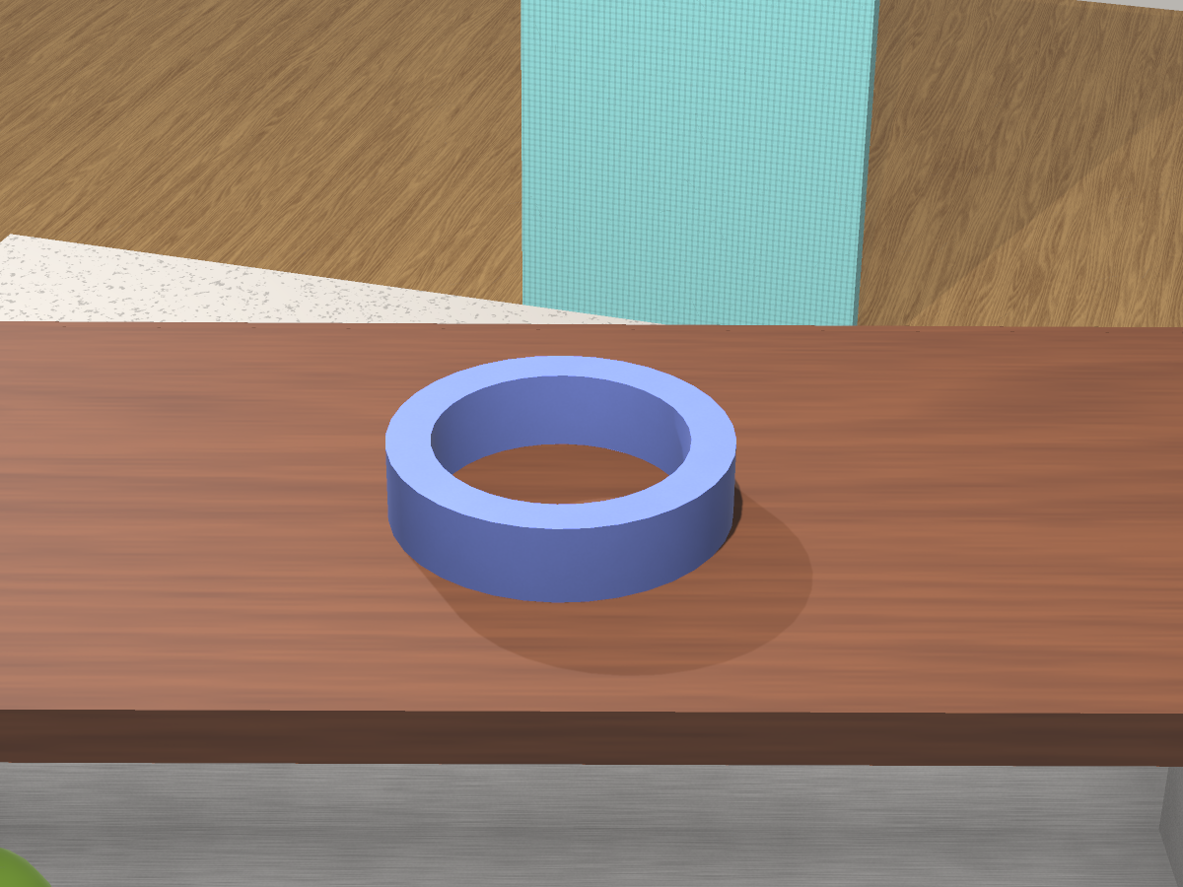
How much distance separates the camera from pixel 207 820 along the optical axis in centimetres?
77.8

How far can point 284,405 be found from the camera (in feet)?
2.559

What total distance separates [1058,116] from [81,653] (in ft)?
12.143

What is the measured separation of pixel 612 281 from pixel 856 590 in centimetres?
273.4

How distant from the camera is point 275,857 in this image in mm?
766

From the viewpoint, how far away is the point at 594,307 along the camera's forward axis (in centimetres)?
343.8

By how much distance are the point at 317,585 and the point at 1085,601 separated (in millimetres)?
215

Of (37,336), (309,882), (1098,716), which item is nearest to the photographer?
(1098,716)

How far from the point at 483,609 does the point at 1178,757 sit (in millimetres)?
191

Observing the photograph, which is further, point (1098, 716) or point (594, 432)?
point (594, 432)

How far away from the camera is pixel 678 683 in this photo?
2.131 ft

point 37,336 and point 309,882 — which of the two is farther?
point 37,336

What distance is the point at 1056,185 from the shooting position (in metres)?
3.934

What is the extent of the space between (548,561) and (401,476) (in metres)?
0.051

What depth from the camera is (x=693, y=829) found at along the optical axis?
78.0 centimetres

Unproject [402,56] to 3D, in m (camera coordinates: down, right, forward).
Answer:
(-0.695, -0.339, 4.408)

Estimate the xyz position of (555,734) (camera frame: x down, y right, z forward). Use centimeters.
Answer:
(7.6, -0.9, 64.2)

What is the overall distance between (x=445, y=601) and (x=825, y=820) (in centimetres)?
16.9

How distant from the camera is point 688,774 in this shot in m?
0.770

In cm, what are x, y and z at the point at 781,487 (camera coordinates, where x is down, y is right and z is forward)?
(1.3, 5.7, 73.8)

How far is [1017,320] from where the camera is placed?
3515 mm

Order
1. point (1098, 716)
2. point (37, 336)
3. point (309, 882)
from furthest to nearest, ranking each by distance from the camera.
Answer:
point (37, 336) → point (309, 882) → point (1098, 716)
